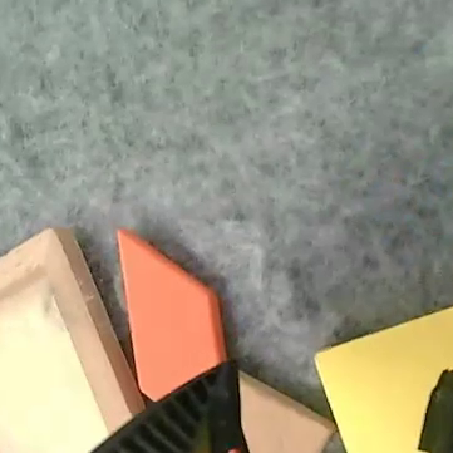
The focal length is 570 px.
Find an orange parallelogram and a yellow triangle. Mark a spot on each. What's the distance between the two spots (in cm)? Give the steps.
Orange parallelogram: at (168, 318), depth ≈ 16.5 cm
Yellow triangle: at (422, 355), depth ≈ 14.6 cm
Gap in the image plane ≈ 6.9 cm
Depth gap = 16.5 - 14.6 = 1.9 cm
Total distance = √(gap in the image plane² + depth gap²) = √(6.9² + 1.9²) = 7.2 cm
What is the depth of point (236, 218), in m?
0.166
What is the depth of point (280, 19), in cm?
15.9
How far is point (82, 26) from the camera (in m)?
0.181
